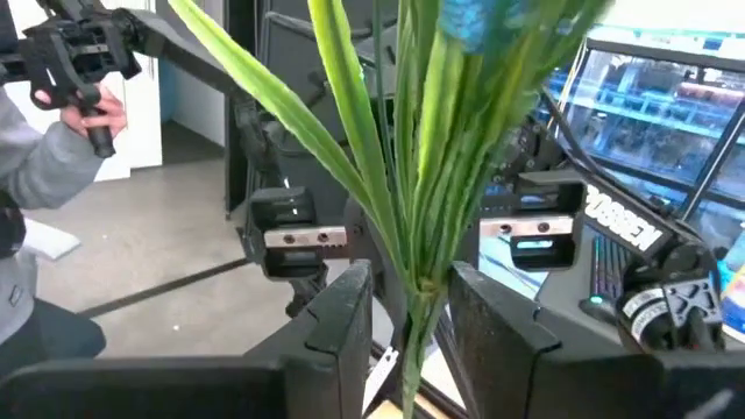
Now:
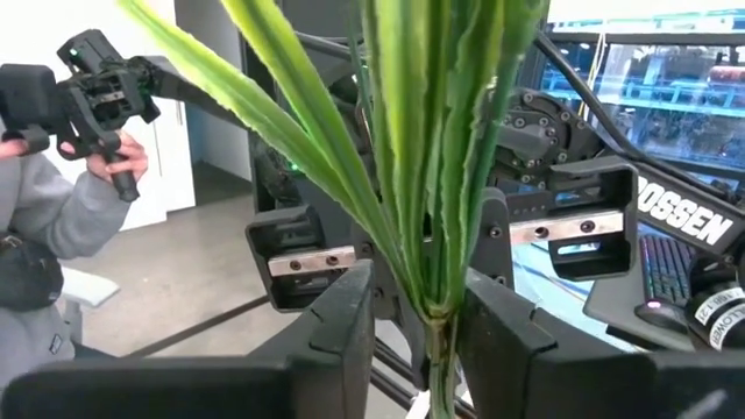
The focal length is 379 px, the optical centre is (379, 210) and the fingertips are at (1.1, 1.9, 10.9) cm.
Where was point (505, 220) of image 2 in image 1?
[477, 216]
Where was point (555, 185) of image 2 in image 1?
[522, 189]
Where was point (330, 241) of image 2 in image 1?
[321, 219]
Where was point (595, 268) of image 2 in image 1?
[544, 262]
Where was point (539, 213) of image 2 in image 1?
[505, 212]
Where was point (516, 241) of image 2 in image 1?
[484, 234]
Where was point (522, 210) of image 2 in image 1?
[491, 207]
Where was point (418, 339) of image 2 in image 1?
[400, 306]
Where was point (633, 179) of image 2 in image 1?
[583, 193]
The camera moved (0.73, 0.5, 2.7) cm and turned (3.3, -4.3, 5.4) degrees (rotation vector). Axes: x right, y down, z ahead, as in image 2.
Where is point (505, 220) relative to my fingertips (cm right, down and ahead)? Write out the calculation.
In image 1: (477, 216)
Lens distortion: small
Without the rotation = (477, 216) rotated by (-3.3, 4.3, -5.4) degrees = (509, 227)
Shift in y = 227 - 220 = 7 px, too small to triangulate
Depth ≈ 16.0 cm
Right of the camera = (x - centre x) × depth / focal length = (505 - 379) × 16.0 / 379 = 5.3 cm
Down from the camera = (y - centre y) × depth / focal length = (220 - 210) × 16.0 / 379 = 0.4 cm
Offset = (right, down, depth) - fingertips = (5.3, 0.4, 16.0) - (1.1, 1.9, 10.9) = (4.2, -1.5, 5.1) cm
Between the fingers? no
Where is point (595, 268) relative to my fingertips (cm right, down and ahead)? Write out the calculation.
In image 1: (544, 262)
Lens distortion: small
Without the rotation = (544, 262) rotated by (-3.3, 4.3, -5.4) degrees = (586, 269)
Shift in x = 586 - 595 = -9 px, too small to triangulate
Depth ≈ 18.3 cm
Right of the camera = (x - centre x) × depth / focal length = (595 - 379) × 18.3 / 379 = 10.4 cm
Down from the camera = (y - centre y) × depth / focal length = (268 - 210) × 18.3 / 379 = 2.8 cm
Offset = (right, down, depth) - fingertips = (10.4, 2.8, 18.3) - (1.1, 1.9, 10.9) = (9.3, 0.9, 7.4) cm
Between the fingers? no
